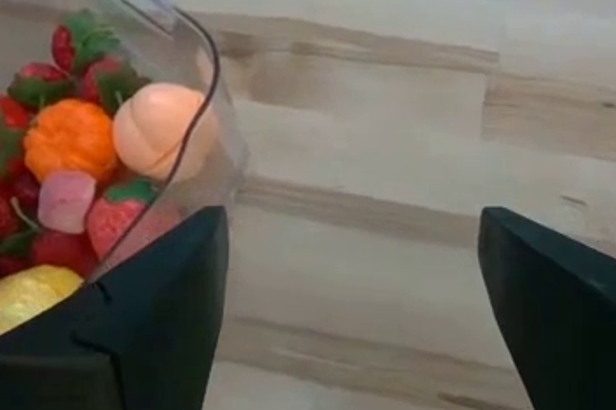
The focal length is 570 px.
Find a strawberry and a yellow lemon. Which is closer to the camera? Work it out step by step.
Strawberry: at (82, 41), depth: about 33.3 cm
Yellow lemon: at (32, 290), depth: about 26.6 cm
Compare the depths: 26.6 < 33.3
Answer: yellow lemon
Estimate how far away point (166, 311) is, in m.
0.071
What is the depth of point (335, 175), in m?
0.321
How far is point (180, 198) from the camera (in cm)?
30.0
